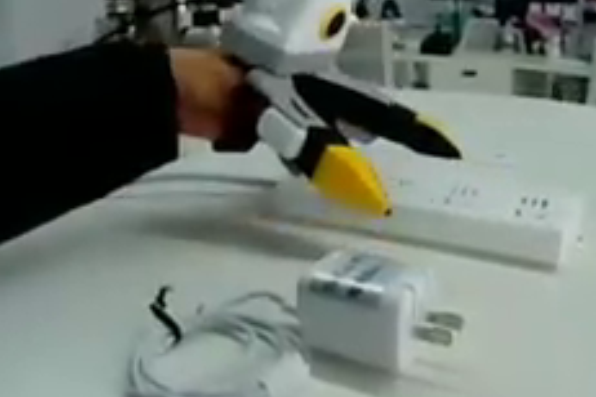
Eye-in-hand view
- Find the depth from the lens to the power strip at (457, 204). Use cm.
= 33.0
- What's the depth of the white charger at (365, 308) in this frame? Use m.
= 0.210
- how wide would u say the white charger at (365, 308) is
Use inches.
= 1.7
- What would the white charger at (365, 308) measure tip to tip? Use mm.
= 66
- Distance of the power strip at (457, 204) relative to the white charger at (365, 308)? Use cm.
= 14.6
